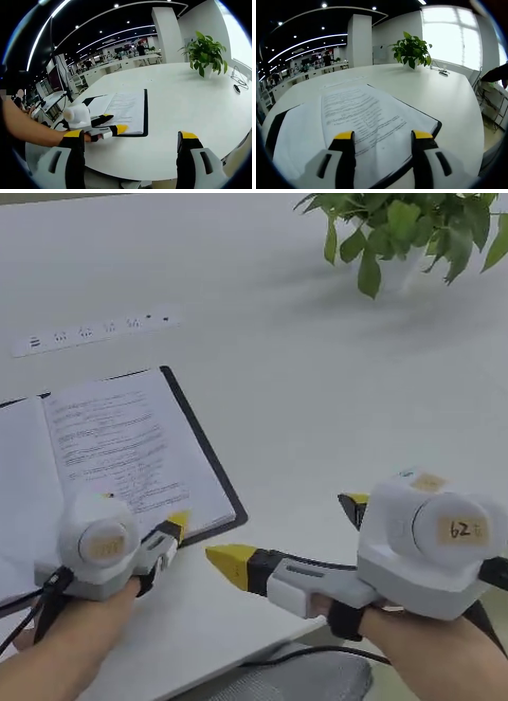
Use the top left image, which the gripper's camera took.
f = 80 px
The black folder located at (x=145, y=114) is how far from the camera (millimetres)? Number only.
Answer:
320
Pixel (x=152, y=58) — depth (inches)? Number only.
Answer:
180.7
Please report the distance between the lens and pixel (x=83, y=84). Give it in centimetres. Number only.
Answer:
288.5
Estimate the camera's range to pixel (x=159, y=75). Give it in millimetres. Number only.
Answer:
664
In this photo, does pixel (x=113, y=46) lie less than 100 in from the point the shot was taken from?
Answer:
No
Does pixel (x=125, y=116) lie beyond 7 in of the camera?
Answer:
Yes
